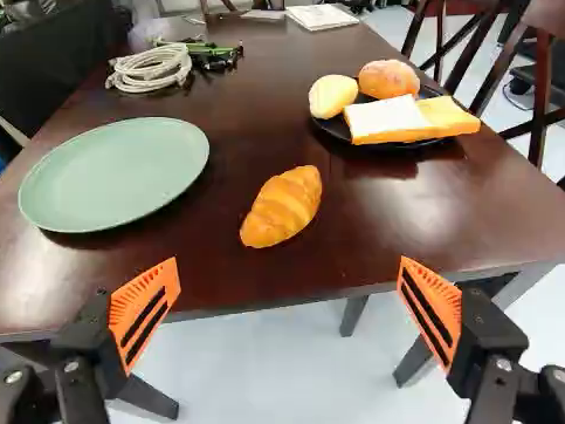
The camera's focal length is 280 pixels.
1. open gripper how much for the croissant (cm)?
The width across the croissant works out to 6.6 cm.
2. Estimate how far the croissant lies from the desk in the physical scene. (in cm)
The croissant lies at a distance from the desk of about 15.2 cm.
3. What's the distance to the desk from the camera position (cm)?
The range from the camera to the desk is 34.1 cm.
